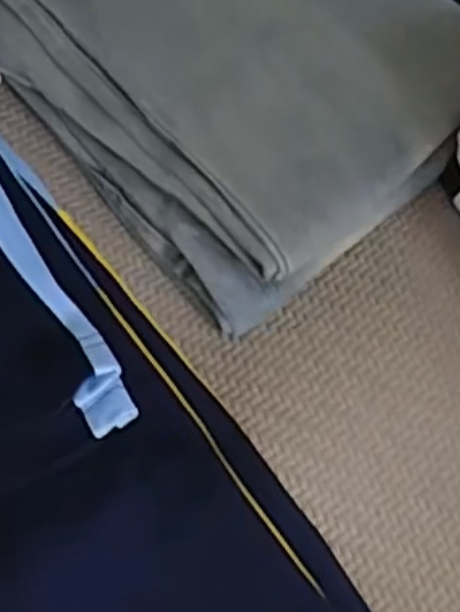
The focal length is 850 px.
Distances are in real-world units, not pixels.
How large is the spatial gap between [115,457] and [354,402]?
4.63 inches

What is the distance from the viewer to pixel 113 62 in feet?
1.436

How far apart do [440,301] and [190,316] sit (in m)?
0.130

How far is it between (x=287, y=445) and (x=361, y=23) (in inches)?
9.27

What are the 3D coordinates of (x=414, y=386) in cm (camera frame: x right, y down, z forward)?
(9.2, 4.0, 41.9)

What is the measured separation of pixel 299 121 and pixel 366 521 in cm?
20.2

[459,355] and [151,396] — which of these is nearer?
[151,396]

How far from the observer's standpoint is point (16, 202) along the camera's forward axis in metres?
0.419

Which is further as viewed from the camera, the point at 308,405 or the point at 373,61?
the point at 373,61

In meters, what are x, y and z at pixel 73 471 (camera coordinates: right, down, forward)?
(-0.070, 0.074, 0.382)

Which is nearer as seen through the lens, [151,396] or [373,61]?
[151,396]

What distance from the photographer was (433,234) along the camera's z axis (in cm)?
46.0

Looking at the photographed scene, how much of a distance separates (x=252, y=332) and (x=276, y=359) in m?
0.019

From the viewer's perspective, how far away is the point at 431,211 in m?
0.467

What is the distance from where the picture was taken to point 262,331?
42.9 cm

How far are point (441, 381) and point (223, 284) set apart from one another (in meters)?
0.119

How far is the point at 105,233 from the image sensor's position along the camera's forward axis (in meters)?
0.445

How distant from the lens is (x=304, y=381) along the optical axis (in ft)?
1.359

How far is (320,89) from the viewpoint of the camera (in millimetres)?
452

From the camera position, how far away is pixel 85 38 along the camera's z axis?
1.440 ft

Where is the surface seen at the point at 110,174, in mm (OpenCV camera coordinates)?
(-61, -68, 434)
